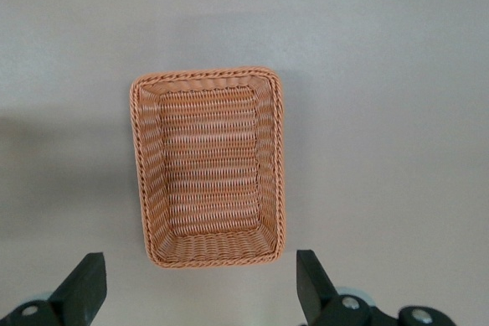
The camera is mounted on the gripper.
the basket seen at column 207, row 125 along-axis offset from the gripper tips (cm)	42.4
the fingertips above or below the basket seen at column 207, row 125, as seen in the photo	below
